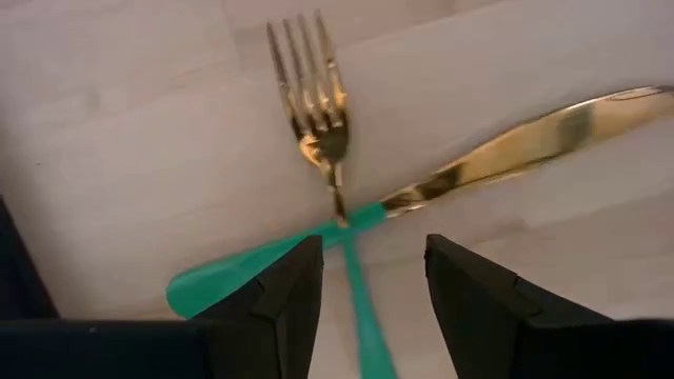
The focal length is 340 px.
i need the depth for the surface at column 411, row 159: 143 mm
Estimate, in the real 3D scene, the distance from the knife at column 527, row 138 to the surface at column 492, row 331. 102 mm
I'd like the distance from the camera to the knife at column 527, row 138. 141 mm
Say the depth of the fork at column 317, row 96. 136 mm
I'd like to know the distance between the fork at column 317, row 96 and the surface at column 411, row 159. 46 mm
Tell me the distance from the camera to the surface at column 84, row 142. 134 mm
